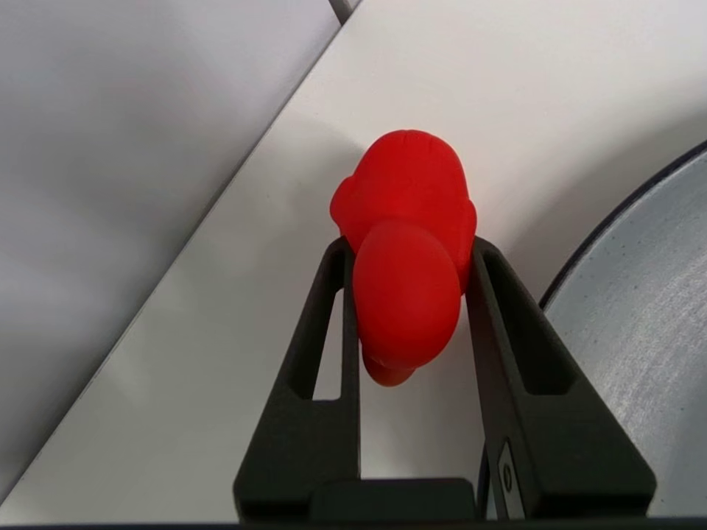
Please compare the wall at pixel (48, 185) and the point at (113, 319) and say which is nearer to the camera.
The wall at pixel (48, 185).
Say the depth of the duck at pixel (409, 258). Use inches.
3.9 in.
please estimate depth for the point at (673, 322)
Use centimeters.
11.8 cm.
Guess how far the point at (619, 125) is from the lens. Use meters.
0.142 m.
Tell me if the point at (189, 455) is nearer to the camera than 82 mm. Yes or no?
No.
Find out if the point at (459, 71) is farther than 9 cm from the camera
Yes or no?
Yes.
